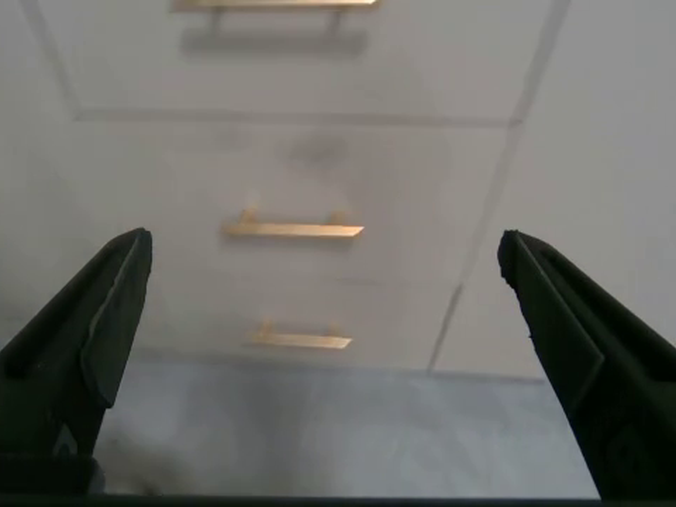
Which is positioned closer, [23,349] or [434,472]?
[23,349]

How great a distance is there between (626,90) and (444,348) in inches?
16.67

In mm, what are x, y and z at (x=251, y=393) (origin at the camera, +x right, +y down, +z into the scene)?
(-149, 241, 782)

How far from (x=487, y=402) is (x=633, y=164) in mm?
492

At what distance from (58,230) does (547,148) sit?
54.2 centimetres

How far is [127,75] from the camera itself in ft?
1.246

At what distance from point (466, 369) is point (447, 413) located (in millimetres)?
91

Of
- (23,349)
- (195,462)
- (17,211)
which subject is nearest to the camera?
(23,349)

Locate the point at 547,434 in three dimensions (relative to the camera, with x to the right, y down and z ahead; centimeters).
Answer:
(33.8, 29.5, 78.3)

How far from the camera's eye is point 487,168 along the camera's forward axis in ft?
1.477

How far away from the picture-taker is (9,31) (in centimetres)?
35.2

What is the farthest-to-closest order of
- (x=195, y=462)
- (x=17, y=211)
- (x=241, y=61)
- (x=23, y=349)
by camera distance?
(x=195, y=462) → (x=17, y=211) → (x=241, y=61) → (x=23, y=349)

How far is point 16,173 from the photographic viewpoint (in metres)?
0.467

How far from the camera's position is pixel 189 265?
1.877 feet

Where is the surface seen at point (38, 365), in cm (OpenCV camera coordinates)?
(-5.4, 2.0, 7.9)

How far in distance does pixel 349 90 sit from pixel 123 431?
64.5cm

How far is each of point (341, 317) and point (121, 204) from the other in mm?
323

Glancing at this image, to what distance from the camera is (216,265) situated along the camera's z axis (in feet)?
1.872

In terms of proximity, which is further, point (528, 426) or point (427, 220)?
point (528, 426)

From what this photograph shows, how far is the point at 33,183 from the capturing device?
47.7 cm

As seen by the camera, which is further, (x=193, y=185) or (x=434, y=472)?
(x=434, y=472)

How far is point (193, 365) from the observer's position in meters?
0.805

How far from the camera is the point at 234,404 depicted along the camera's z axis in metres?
0.767
